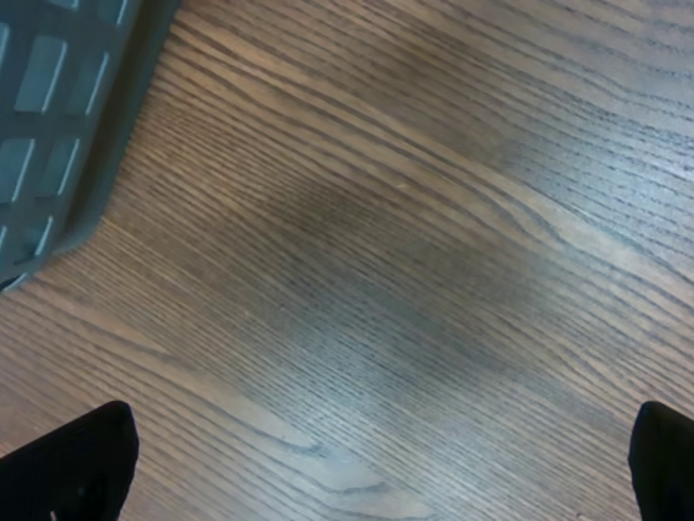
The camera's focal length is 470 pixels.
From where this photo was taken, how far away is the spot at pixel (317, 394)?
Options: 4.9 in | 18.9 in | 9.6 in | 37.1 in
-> 9.6 in
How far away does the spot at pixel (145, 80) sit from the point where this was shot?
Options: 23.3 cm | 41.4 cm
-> 23.3 cm
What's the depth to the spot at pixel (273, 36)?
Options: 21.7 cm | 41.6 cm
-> 21.7 cm
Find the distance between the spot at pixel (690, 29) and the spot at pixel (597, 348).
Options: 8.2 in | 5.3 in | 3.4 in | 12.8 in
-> 5.3 in
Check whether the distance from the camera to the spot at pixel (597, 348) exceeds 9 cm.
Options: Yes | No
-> Yes
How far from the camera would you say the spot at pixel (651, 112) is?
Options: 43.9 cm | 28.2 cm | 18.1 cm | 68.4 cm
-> 18.1 cm
